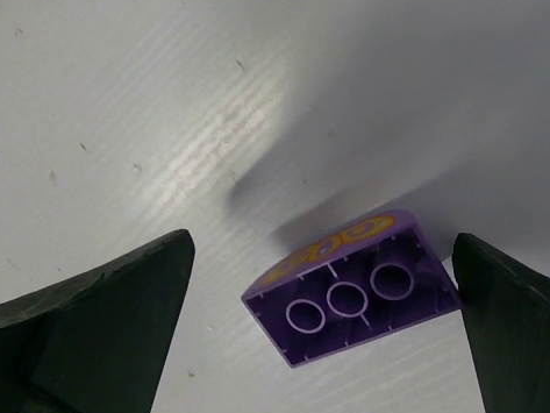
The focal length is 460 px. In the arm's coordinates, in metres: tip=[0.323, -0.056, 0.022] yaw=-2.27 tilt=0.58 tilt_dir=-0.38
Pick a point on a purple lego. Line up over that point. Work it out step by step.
Purple lego: pixel (354, 293)
Spot straight below the gripper: (321, 242)
Offset right in the picture ≈ 0.014 m
Offset up in the picture ≈ -0.009 m
Picture right, in the arm's axes = (cos(yaw), sin(yaw)) = (cos(-2.27), sin(-2.27)) = (-0.644, -0.765)
Picture up, in the arm's axes = (-sin(yaw), cos(yaw)) = (0.765, -0.644)
Move = offset right · picture right + offset up · picture up = 0.014 · (-0.644, -0.765) + (-0.009) · (0.765, -0.644) = (-0.016, -0.005) m
New position = tip + move = (0.323, -0.056) + (-0.016, -0.005) = (0.307, -0.061) m
Length of the move = √((-0.016)² + (-0.005)²) = 0.017 m
Lined up before the move (within 0.02 m)? 0.017 < 0.02, so yes
